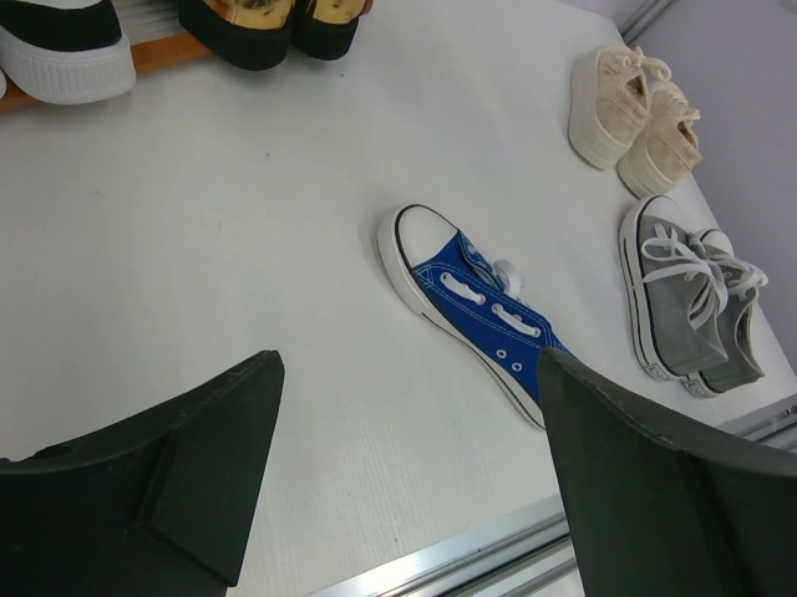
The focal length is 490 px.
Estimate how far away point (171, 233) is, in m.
0.361
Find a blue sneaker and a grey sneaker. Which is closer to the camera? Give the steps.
Blue sneaker: at (463, 292), depth ~ 39.9 cm
Grey sneaker: at (676, 289), depth ~ 54.3 cm
Comparison: 39.9 < 54.3
Closer to the camera: blue sneaker
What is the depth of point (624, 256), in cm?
59.9
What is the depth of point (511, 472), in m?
0.414
